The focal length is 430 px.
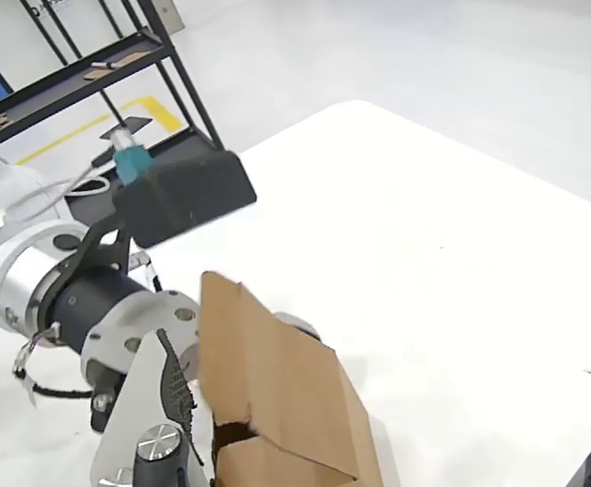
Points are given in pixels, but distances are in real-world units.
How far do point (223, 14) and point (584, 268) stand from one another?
4365 mm

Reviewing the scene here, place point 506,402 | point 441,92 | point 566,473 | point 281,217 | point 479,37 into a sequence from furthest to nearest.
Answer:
point 479,37, point 441,92, point 281,217, point 506,402, point 566,473

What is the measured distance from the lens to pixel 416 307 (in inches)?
14.07

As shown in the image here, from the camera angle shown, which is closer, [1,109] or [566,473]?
[566,473]

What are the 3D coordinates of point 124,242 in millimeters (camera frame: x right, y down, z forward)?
(-105, 1, 292)

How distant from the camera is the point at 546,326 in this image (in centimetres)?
29.5

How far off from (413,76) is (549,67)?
0.64 meters

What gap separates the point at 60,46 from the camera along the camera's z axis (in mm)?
3483

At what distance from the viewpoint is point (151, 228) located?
21.8 centimetres

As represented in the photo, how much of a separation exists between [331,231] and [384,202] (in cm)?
6.8

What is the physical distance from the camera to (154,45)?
1.30m

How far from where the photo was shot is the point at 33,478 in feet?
1.23

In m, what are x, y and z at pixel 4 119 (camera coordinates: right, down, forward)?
(-0.718, -0.302, 1.245)

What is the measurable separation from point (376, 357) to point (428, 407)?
0.206 ft

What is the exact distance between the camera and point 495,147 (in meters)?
1.55

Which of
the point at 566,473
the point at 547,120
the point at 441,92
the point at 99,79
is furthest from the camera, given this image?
the point at 441,92

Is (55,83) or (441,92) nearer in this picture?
(55,83)

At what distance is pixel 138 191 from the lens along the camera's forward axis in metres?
0.21

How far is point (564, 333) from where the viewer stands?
28.5 centimetres

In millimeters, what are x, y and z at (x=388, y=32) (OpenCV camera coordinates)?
(544, -1272, 2708)

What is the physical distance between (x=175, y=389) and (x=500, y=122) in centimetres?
182.7

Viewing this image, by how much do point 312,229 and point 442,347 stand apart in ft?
0.71

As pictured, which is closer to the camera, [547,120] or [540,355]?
[540,355]
